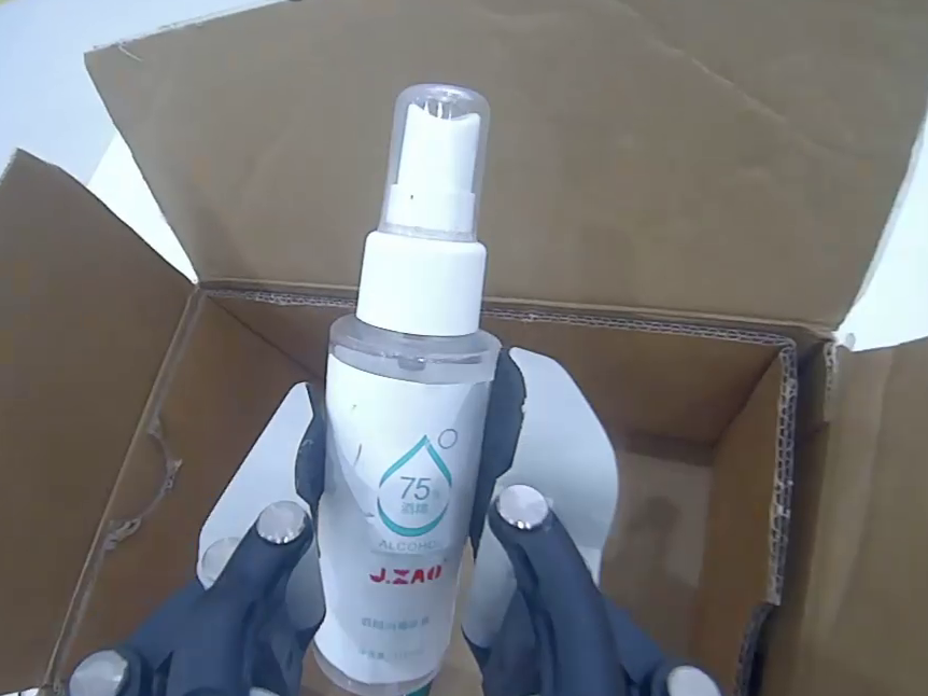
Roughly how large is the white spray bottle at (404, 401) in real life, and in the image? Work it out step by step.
Actual span ≈ 14.4 cm
Endpoints: (355, 692), (458, 87)
Span in pixels = √((458 - 355)² + (692 - 87)²) = 614 px
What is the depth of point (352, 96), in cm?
17.0
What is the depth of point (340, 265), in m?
0.24
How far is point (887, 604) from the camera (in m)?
0.14
